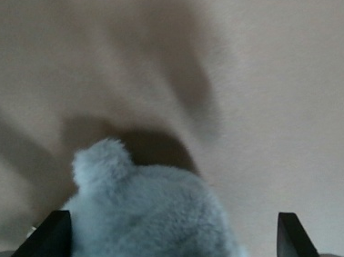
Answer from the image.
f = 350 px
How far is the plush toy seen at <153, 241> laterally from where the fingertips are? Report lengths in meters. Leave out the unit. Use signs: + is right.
-0.006
